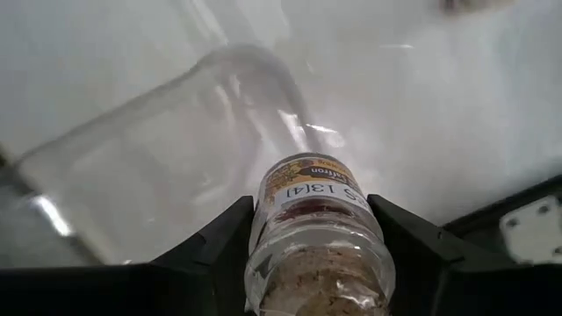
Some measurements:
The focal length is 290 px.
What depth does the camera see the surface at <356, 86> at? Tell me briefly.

25.3 centimeters.

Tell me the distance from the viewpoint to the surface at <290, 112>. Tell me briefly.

Around 26.1 centimeters.

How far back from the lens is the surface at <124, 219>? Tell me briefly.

Roughly 29.9 centimeters from the viewpoint.

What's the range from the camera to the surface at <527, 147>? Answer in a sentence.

It's about 27.2 centimeters away.

